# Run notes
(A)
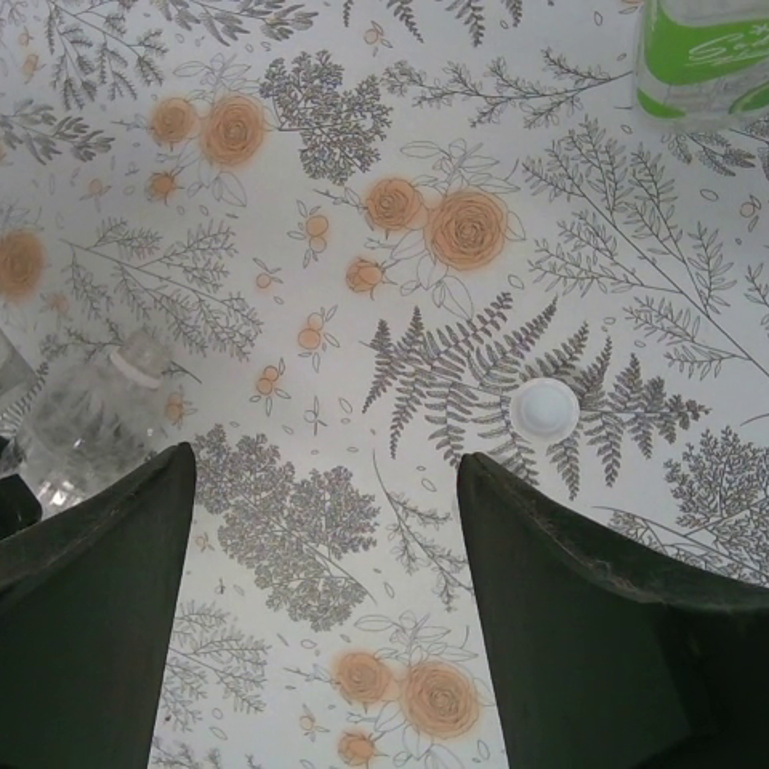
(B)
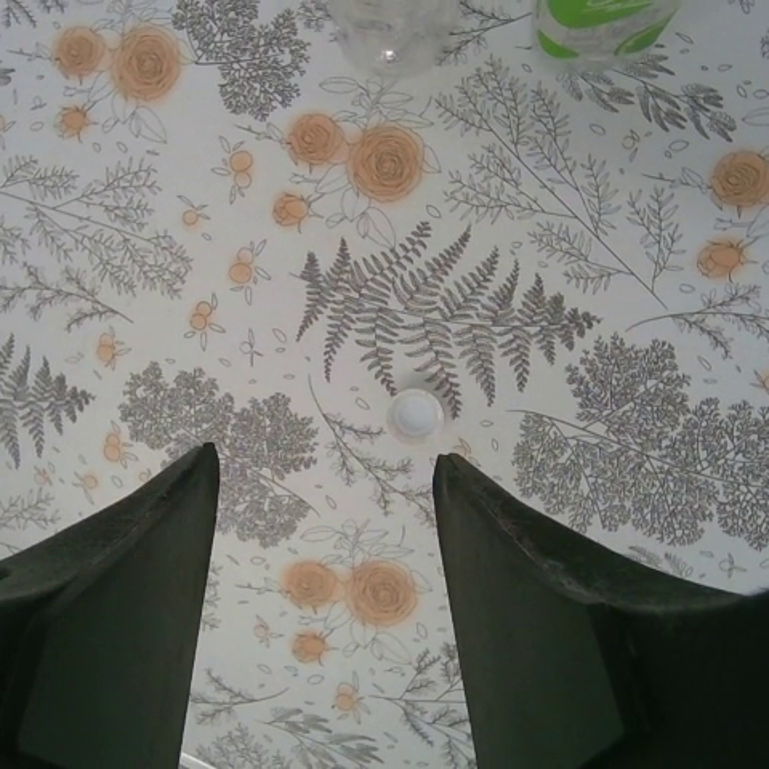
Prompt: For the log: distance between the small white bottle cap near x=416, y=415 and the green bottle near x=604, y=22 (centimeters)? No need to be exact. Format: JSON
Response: {"answer_cm": 20}

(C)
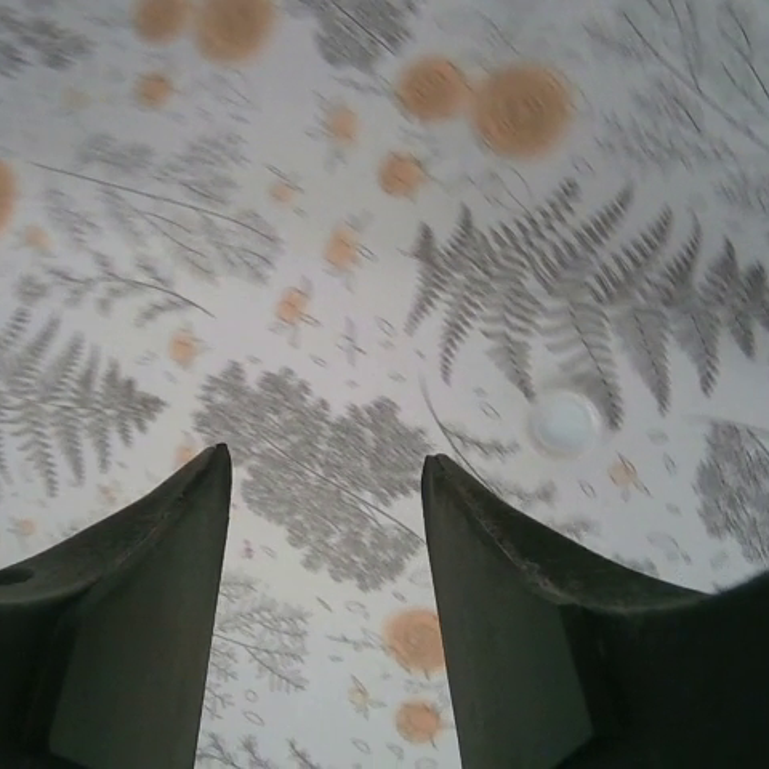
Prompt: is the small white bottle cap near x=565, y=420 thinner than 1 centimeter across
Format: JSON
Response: {"answer": false}

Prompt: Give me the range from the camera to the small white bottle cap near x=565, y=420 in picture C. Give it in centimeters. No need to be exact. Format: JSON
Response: {"answer_cm": 27}

